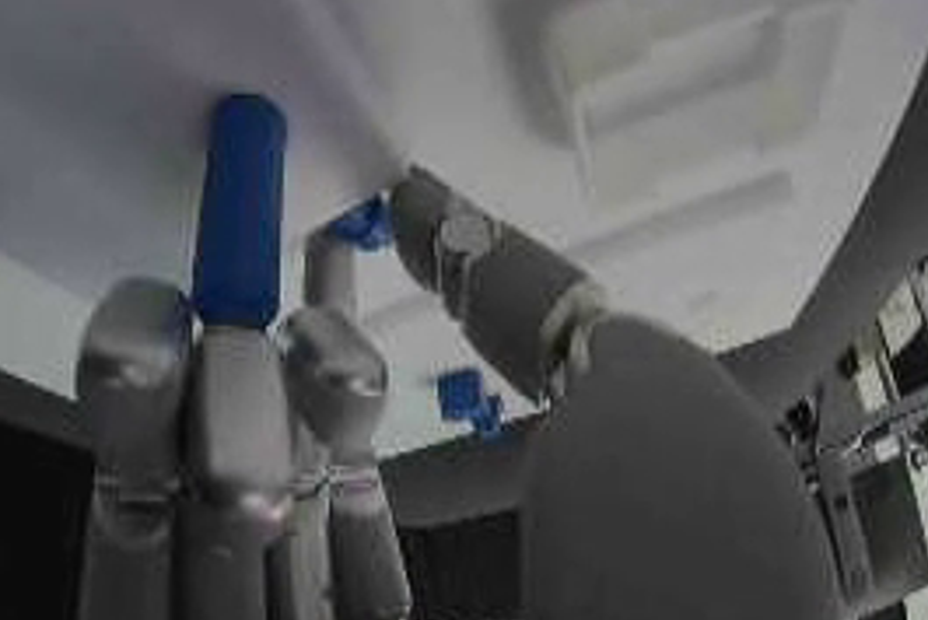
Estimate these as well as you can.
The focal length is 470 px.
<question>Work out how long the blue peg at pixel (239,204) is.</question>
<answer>~42 millimetres</answer>
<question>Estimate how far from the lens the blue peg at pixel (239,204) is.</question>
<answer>~81 millimetres</answer>
